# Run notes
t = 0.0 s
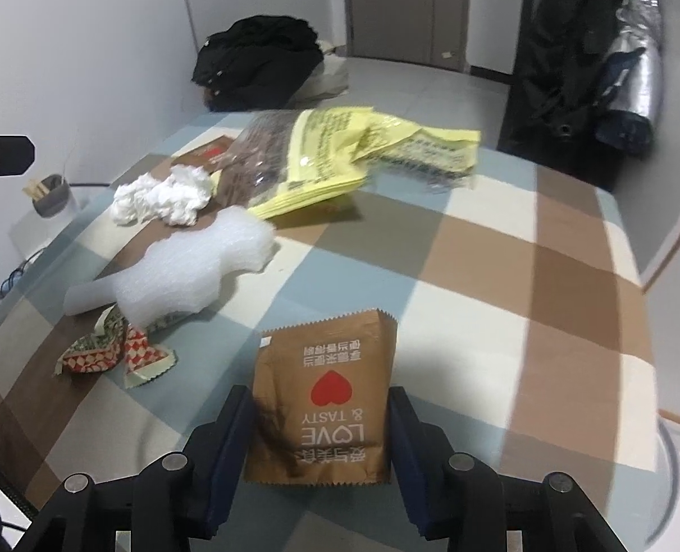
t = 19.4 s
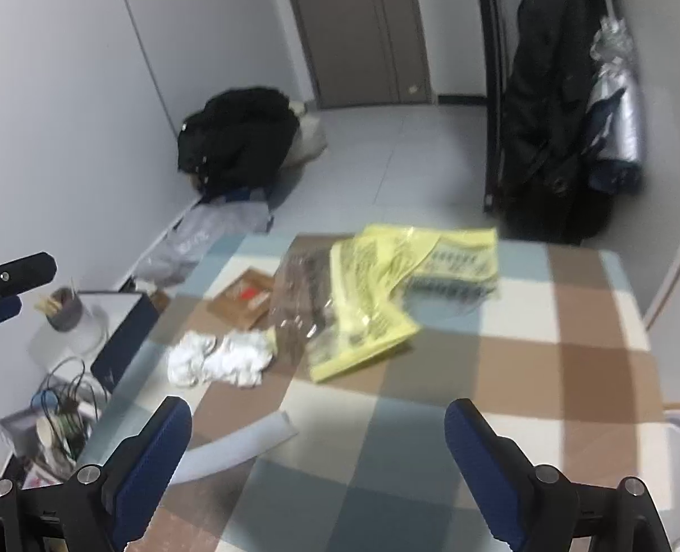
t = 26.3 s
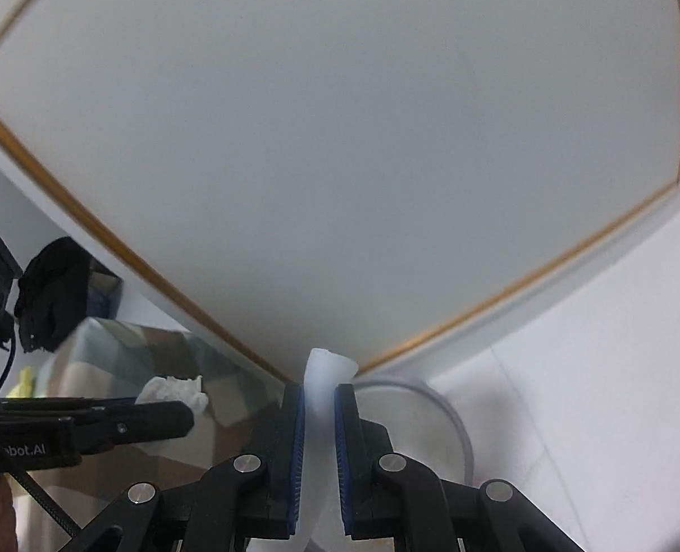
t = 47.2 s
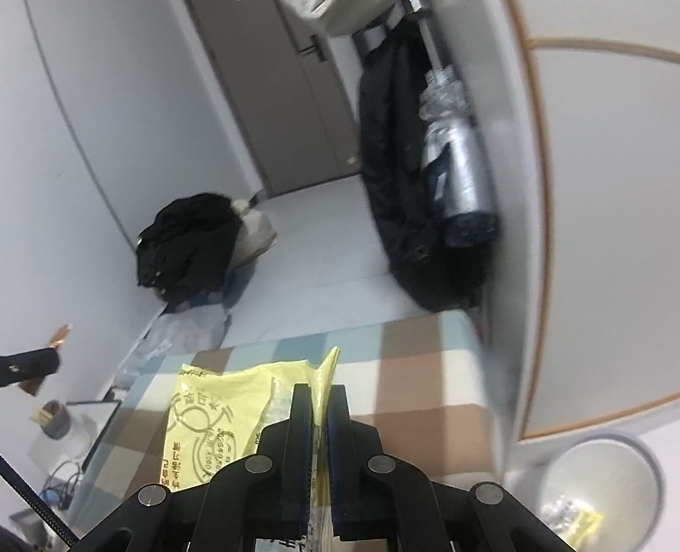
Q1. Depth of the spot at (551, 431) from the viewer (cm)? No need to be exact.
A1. That's 46 cm.

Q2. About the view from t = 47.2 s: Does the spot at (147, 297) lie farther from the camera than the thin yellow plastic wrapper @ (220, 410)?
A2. Yes

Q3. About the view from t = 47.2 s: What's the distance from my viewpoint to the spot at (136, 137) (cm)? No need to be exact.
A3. That's 140 cm.

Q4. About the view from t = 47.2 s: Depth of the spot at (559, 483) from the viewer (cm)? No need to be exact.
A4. That's 34 cm.

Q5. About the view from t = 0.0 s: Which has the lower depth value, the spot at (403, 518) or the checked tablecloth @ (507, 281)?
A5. Pretty sure it's the spot at (403, 518).

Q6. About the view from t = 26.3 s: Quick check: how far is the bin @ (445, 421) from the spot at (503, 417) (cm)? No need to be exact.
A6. Straight line: 22 cm.

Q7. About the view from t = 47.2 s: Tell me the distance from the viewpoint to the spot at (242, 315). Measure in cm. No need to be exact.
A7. That's 130 cm.

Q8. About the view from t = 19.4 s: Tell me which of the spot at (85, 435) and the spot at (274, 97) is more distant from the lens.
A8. The spot at (274, 97).

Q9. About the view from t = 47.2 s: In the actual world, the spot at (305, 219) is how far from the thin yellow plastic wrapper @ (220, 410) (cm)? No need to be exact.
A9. 190 cm or so.

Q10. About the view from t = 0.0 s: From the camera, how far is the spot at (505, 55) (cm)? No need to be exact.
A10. Somewhere near 174 cm.

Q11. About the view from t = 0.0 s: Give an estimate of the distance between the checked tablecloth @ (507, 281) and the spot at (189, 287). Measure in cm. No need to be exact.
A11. Roughly 16 cm in a straight line.

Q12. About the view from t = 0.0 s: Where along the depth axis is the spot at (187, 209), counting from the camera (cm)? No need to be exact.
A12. Depth: 21 cm.

